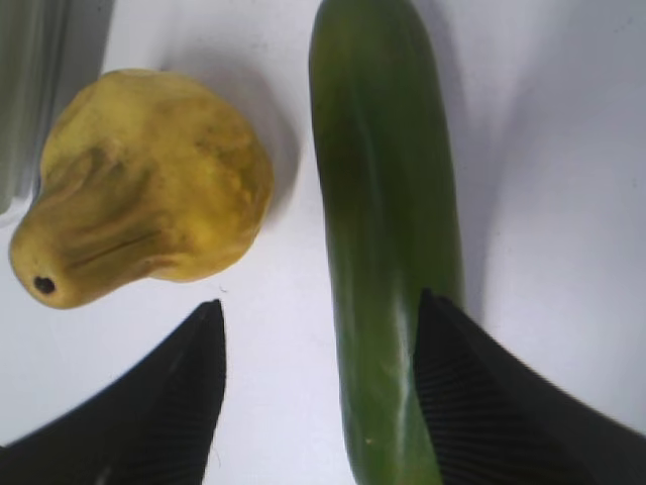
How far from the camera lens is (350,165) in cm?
14.3

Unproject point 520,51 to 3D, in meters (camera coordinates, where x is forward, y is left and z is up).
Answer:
(0.156, -0.061, 0.054)

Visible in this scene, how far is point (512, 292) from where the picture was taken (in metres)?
0.171

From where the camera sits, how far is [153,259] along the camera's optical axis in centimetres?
14.2

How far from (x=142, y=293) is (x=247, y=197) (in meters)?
0.093

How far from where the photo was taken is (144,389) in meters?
0.078

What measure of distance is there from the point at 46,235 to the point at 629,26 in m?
0.170

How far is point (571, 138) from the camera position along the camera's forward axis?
15.6 cm

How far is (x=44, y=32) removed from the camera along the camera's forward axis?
180 millimetres

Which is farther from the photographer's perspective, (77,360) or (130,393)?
(77,360)

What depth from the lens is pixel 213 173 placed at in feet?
0.491

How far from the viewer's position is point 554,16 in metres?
0.151

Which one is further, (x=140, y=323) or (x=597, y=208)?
(x=140, y=323)

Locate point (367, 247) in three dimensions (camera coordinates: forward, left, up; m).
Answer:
(0.144, -0.012, -0.007)

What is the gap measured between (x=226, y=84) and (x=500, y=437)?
0.157 m

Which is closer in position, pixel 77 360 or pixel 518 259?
pixel 518 259

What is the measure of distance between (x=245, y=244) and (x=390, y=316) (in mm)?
55
